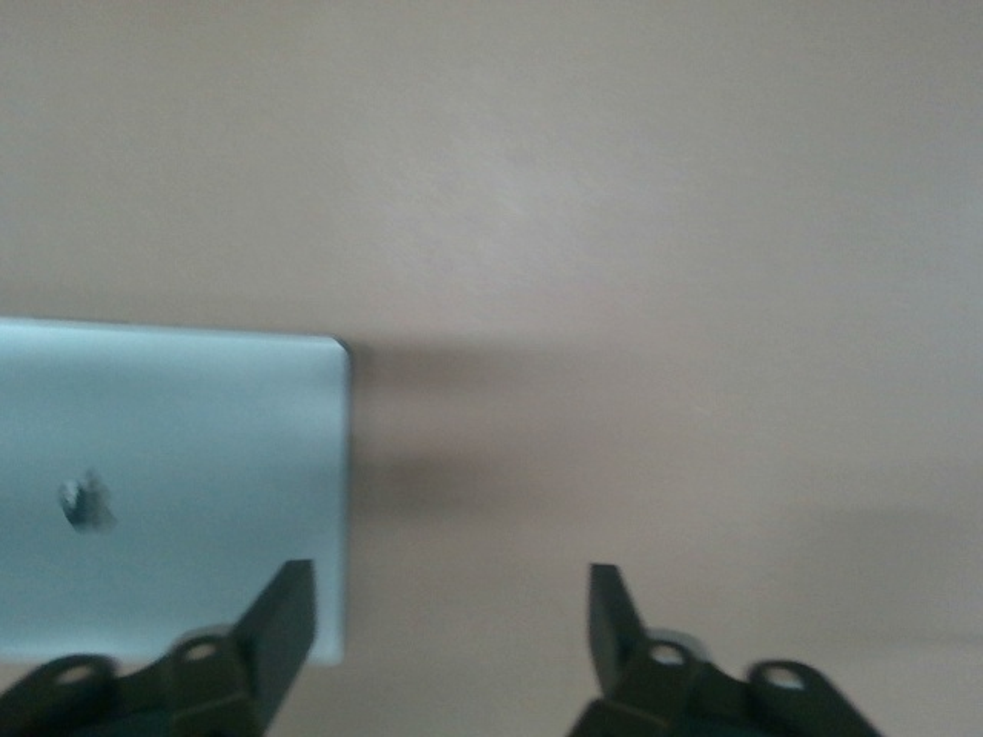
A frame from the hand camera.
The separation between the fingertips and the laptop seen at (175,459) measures 27 cm.
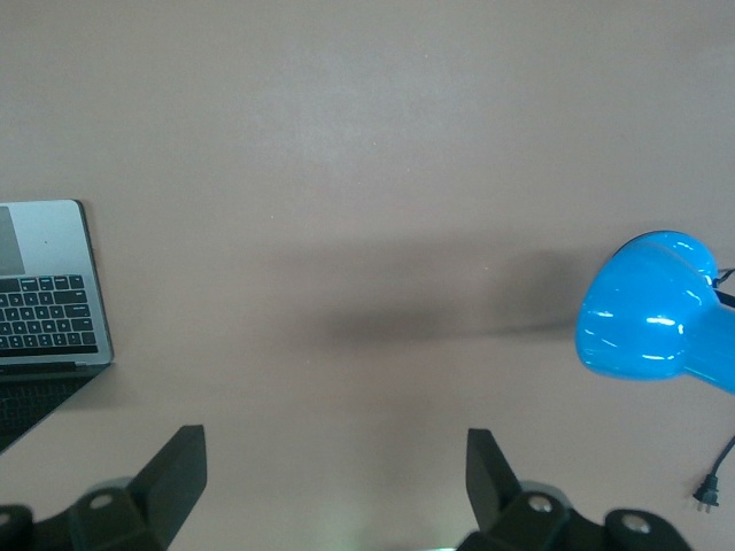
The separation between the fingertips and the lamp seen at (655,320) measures 26 cm.
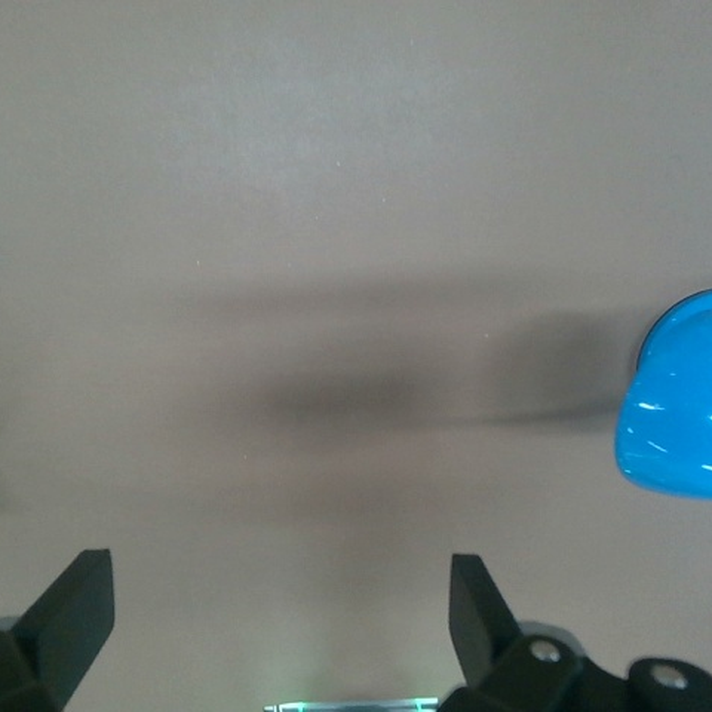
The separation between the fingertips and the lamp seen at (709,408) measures 25 cm.
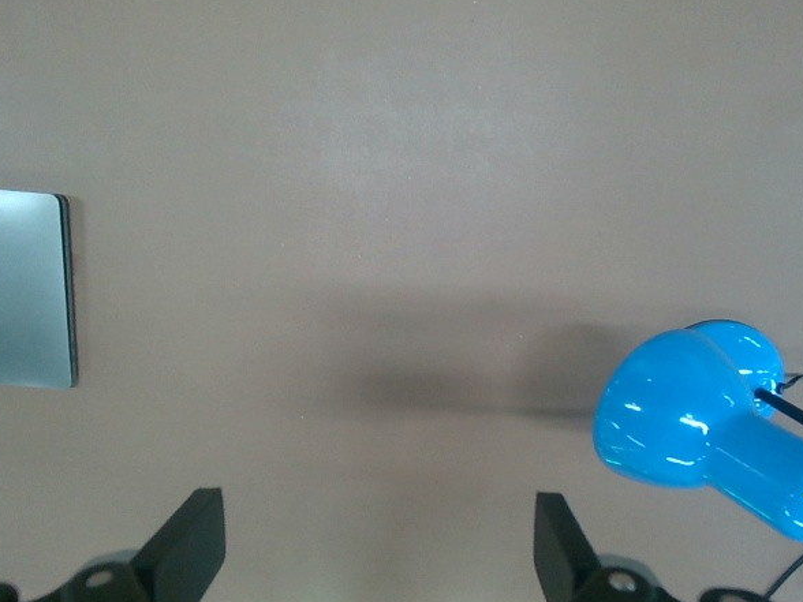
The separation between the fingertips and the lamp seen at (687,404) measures 24 cm.
